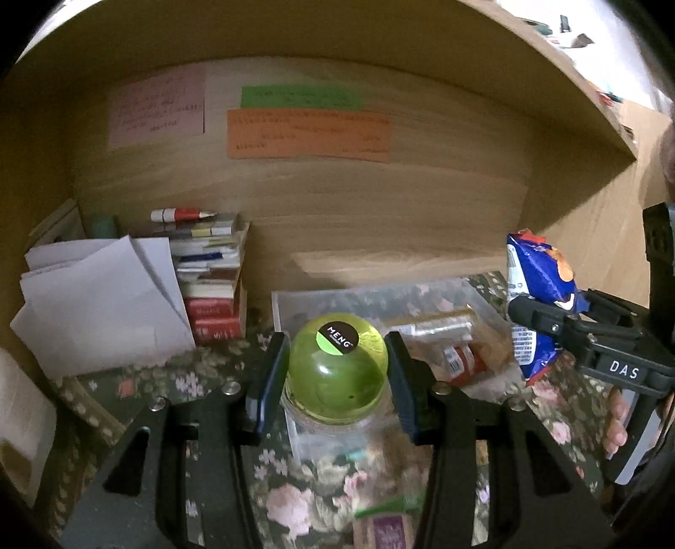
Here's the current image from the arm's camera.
Quick one: depth of the floral-clothed desk @ (139,384)? -> 7.0 inches
Quick one: depth of the green-domed cup @ (336,372)? -> 3.9 inches
Quick one: depth of pixel (396,451)? -> 6.2 inches
Quick one: depth of pixel (187,183)? -> 10.7 inches
Quick one: depth of pixel (527,136)? -> 12.8 inches
